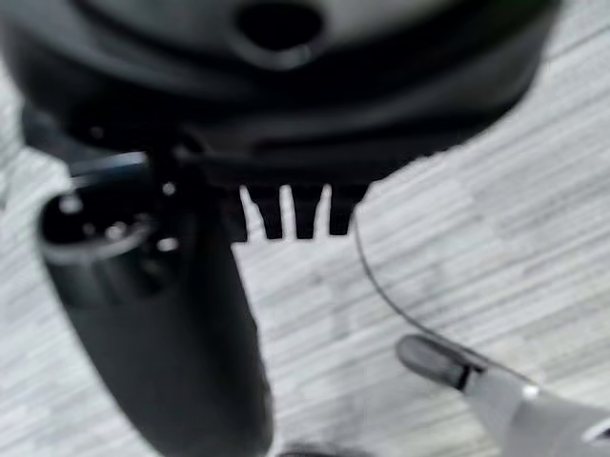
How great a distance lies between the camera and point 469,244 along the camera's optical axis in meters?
0.583

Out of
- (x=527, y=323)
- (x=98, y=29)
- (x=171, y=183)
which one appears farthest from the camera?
(x=527, y=323)

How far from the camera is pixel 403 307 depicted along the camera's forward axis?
0.612 metres

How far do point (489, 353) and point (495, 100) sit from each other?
63.4 centimetres

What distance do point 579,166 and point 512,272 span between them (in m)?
0.241

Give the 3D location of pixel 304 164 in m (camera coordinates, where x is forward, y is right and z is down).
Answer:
(0.070, 0.000, -0.018)

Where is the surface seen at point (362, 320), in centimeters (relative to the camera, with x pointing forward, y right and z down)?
(63.7, 13.0, 18.2)

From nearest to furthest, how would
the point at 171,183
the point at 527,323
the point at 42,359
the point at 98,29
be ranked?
the point at 98,29 → the point at 171,183 → the point at 527,323 → the point at 42,359

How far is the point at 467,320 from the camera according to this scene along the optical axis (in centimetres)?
56.9

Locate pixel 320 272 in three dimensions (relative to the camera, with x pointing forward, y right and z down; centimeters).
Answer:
(67.7, 3.9, 8.1)

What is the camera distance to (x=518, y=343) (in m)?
0.546

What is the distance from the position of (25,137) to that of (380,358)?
66.3cm

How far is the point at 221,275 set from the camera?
7.7 cm

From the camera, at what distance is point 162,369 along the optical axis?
7.2cm

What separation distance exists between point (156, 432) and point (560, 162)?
2.451ft

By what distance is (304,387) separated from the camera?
0.670 metres

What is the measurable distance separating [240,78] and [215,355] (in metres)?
0.068

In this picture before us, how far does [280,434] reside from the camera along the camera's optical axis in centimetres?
67.7

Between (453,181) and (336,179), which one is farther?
(453,181)

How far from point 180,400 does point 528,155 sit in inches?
28.30

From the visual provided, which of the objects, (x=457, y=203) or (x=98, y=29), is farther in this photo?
(x=457, y=203)

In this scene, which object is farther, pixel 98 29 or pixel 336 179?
pixel 336 179

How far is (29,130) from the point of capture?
2.31 inches
